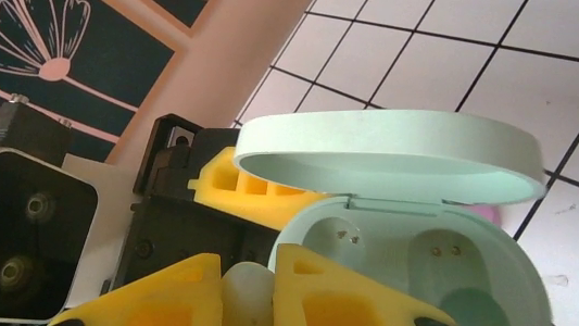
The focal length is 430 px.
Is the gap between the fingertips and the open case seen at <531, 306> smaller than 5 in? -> Yes
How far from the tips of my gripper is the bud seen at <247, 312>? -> 0.016 m
